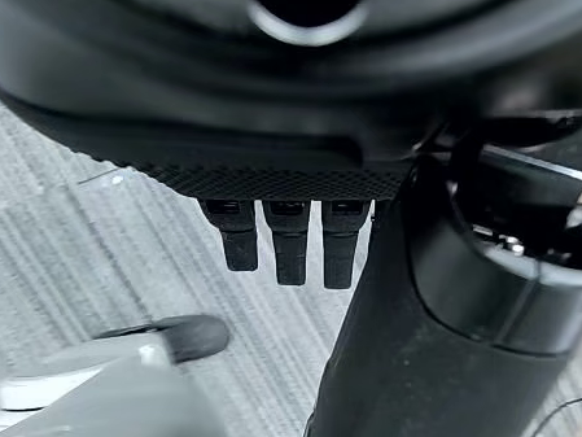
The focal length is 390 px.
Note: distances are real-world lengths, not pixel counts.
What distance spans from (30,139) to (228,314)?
0.34 metres

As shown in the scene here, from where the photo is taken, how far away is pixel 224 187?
9.4 cm

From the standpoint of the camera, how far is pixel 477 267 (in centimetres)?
4.7

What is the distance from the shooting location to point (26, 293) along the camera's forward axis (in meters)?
0.52

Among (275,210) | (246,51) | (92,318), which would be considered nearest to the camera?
(246,51)

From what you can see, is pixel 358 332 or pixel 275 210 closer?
pixel 358 332

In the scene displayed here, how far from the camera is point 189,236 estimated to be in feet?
1.96

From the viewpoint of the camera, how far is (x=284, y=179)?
8.5 cm

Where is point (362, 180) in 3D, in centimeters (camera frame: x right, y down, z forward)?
(1.5, -0.8, 8.1)

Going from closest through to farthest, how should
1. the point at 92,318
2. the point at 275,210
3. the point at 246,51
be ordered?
the point at 246,51, the point at 275,210, the point at 92,318

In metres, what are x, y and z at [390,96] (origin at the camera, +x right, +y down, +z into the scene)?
(0.013, -0.015, 0.051)

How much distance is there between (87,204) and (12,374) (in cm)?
23.0

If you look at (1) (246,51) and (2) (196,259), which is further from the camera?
(2) (196,259)

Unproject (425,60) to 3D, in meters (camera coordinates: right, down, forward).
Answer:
(0.016, -0.018, 0.047)

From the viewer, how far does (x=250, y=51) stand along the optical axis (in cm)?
4.9

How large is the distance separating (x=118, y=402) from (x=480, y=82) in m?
0.27

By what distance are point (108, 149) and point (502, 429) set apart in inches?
2.90

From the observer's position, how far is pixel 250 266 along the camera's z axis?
0.19m

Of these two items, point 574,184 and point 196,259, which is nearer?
point 574,184

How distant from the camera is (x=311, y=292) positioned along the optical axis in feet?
2.08

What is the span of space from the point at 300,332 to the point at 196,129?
0.59 meters

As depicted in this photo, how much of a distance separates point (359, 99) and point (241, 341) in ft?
1.89

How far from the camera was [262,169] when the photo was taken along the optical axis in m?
0.07
